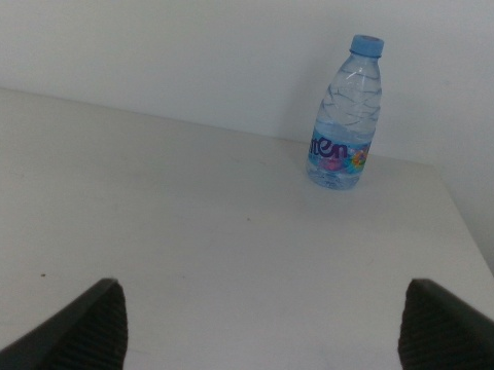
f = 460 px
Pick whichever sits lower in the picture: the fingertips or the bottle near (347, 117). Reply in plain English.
The fingertips are lower in the picture.
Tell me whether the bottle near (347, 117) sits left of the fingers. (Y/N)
N
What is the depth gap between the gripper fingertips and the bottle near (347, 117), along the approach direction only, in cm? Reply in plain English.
Moving straight along its axis, the tool tip reaches the level of the bottle near (347, 117) after 39.3 cm.
